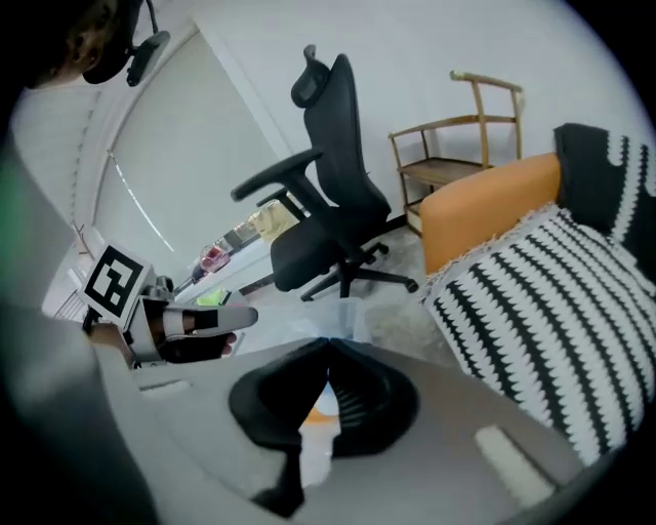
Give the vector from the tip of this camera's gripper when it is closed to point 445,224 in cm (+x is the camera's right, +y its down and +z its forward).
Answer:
(24.7, -13.1, 15.6)

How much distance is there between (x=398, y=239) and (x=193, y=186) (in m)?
1.72

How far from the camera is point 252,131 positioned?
85.1 centimetres

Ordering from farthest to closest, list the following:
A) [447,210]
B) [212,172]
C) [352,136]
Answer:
[212,172], [352,136], [447,210]

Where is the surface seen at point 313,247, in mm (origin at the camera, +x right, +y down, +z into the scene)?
(-40, -53, 524)

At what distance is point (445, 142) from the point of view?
0.67 meters

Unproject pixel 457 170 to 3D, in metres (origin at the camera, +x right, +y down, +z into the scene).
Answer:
(0.625, -0.436, 0.541)

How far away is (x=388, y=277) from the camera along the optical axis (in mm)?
730

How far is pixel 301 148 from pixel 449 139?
90.4cm

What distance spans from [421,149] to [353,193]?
0.76m

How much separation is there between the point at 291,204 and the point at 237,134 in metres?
0.74

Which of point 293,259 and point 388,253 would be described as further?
point 388,253

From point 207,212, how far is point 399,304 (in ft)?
5.32

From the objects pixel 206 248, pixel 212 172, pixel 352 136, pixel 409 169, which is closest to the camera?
pixel 352 136

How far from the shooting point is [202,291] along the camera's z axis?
1.43 metres

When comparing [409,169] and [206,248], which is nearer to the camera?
[409,169]

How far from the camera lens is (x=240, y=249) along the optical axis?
141.3cm

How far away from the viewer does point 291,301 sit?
3.700 ft

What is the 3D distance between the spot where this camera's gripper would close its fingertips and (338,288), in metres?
0.83

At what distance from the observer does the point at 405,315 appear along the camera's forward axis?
654 millimetres

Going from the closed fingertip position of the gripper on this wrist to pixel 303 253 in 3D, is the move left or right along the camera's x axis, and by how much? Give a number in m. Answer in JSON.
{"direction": "left", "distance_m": 0.064}

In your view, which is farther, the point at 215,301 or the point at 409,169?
the point at 215,301

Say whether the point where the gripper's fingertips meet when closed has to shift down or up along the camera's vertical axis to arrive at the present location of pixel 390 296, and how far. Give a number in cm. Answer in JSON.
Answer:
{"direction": "down", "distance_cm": 12.0}

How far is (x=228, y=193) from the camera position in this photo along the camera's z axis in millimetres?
1097

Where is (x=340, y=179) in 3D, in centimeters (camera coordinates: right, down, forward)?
(6.6, -34.3, 59.8)

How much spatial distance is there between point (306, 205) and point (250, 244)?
117.3cm

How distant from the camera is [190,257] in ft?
4.68
